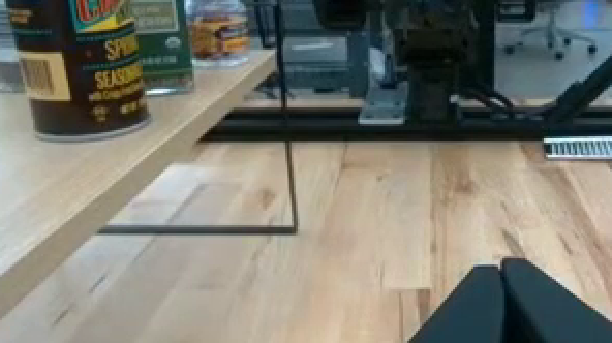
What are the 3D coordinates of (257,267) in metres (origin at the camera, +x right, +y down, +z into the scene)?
(-0.031, 0.067, 0.482)

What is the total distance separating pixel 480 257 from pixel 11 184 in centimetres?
31.3

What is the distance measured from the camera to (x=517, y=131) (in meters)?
0.722

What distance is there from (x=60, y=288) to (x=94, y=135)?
0.617 feet

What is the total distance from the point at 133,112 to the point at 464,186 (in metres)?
0.346

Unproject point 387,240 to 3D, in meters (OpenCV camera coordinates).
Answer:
(0.063, 0.053, 0.509)

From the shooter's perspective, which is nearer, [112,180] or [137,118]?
[112,180]

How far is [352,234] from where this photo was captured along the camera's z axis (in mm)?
521

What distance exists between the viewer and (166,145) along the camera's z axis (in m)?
0.324

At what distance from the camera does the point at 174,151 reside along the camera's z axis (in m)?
0.332

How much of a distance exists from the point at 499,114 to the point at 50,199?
22.91 inches

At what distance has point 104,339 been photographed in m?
0.414

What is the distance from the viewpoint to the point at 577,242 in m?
0.486

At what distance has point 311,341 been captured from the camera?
0.392m

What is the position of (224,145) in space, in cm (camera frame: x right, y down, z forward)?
(-8.1, -2.7, 74.1)

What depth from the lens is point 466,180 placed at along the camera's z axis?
609 millimetres

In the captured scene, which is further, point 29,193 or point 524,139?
point 524,139

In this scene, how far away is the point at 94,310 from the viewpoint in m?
0.446

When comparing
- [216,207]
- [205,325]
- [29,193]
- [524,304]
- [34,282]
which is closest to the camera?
[524,304]

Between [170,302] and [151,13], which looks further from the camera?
[170,302]

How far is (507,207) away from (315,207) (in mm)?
163

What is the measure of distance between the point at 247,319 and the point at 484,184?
27.9 cm

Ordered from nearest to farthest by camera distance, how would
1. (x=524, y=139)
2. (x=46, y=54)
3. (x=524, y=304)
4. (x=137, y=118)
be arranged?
(x=524, y=304) < (x=46, y=54) < (x=137, y=118) < (x=524, y=139)
